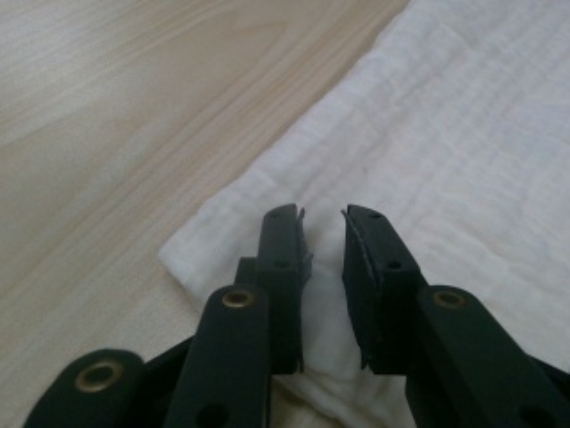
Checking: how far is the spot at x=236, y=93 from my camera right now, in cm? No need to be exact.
~15 centimeters
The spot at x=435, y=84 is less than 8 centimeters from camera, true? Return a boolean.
false
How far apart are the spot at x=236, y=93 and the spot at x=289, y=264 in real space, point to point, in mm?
~96 millimeters
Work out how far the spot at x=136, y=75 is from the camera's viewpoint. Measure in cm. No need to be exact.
~15 centimeters
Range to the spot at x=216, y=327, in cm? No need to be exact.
~6 centimeters
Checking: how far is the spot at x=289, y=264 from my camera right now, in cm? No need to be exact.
~8 centimeters
